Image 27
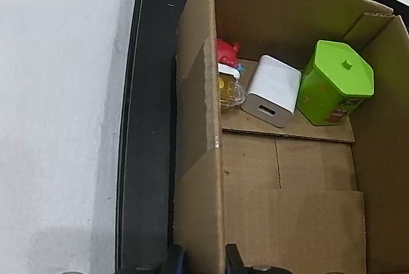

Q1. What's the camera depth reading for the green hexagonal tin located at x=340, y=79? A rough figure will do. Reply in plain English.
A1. The camera is separated from the green hexagonal tin located at x=340, y=79 by 226 millimeters.

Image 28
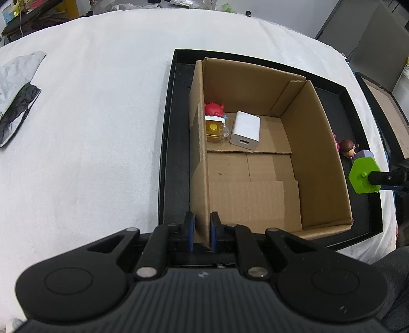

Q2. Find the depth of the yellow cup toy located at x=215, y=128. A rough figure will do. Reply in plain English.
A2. The yellow cup toy located at x=215, y=128 is at a depth of 240 millimeters.

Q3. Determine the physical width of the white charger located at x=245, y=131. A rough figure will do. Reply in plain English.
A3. The white charger located at x=245, y=131 is approximately 38 millimeters in width.

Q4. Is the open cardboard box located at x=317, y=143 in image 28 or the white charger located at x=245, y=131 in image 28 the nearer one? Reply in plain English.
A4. Between the open cardboard box located at x=317, y=143 in image 28 and the white charger located at x=245, y=131 in image 28, the one closer to the camera is the open cardboard box.

